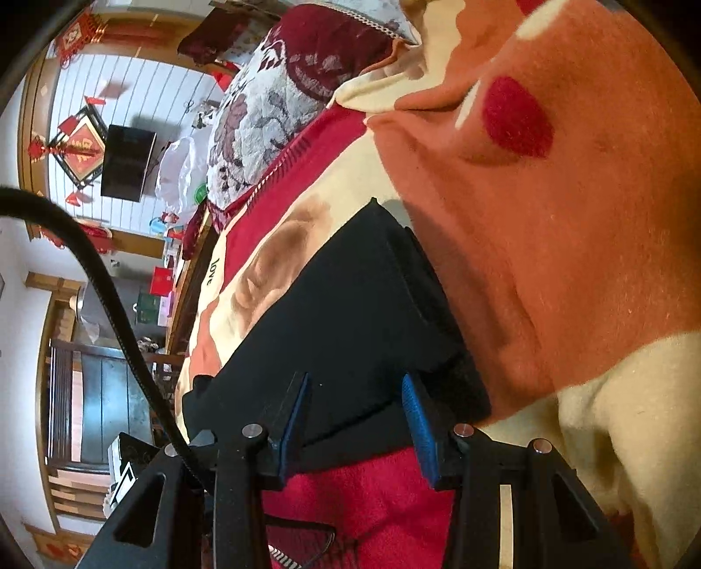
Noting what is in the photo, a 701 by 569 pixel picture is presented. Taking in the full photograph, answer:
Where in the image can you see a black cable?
[109, 297]

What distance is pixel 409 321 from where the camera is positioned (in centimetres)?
11.7

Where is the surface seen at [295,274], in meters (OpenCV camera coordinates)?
(-0.048, -0.030, 0.221)

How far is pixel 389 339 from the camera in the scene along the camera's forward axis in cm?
12.4

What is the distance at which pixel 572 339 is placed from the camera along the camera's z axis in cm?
6.9

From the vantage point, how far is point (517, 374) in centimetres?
10.2

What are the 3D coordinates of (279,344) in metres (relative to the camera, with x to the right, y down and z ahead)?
(-0.052, 0.025, 0.188)

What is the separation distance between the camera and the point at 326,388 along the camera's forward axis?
0.15 meters

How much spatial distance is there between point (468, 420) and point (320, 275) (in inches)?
4.55

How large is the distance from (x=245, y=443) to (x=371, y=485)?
10.1cm

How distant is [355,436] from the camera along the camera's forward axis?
0.454 feet

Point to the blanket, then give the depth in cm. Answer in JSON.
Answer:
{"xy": [569, 219], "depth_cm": 6.1}

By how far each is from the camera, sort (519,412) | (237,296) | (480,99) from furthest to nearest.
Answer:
1. (237,296)
2. (519,412)
3. (480,99)

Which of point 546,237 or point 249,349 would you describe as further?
point 249,349

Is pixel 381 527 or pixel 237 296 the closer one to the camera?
pixel 381 527

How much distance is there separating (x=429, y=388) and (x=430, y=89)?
17.7cm

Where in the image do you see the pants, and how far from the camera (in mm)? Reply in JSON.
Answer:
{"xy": [350, 306], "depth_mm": 144}

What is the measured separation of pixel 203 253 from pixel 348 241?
866 millimetres

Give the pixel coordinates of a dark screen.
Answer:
(127,162)

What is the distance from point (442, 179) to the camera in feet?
0.46

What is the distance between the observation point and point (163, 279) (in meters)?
1.52
